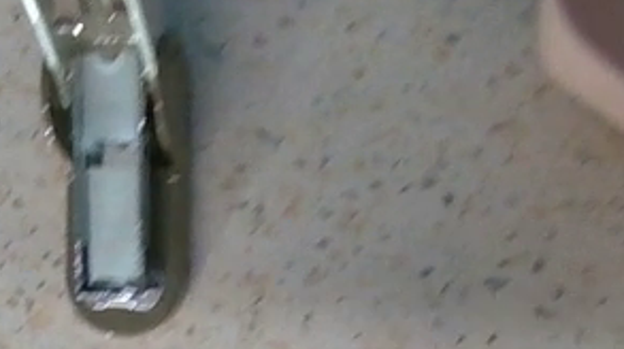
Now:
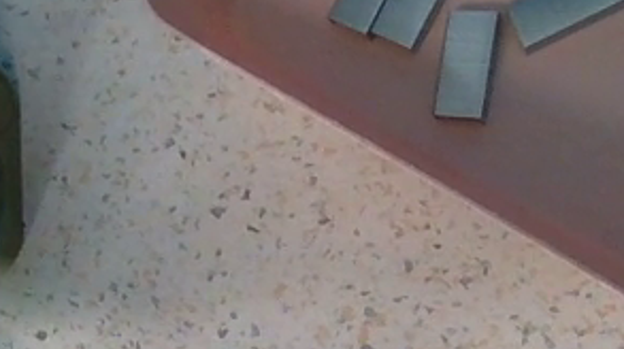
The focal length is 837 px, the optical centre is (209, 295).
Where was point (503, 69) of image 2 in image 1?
out of view
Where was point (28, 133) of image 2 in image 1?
[202, 136]
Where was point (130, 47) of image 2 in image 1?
[376, 40]
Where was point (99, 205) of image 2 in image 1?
[312, 252]
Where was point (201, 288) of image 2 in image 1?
out of view
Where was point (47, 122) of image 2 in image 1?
[235, 125]
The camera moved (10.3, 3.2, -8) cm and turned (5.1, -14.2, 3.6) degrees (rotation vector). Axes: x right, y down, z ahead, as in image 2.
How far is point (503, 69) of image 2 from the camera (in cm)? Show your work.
In image 1: out of view, so can't triangulate
Depth by eye ≈ 20.7 cm
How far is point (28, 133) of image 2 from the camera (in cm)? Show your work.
In image 1: (202, 136)
Lens distortion: small
With the camera's turn undone = (202, 136) rotated by (-5.1, 14.2, -3.6) degrees = (404, 203)
Disparity in x = 404 - 28 = 376 px
Pixels from centre = 404 - 209 = 195 px
Depth = (focal length × move right - pixels from centre × move ahead) / disparity = (837 × 10.3 - 195 × (-8)) / 376 = (8621.1 - (-1560)) / 376 = 10181.1 / 376 = 27.1 cm
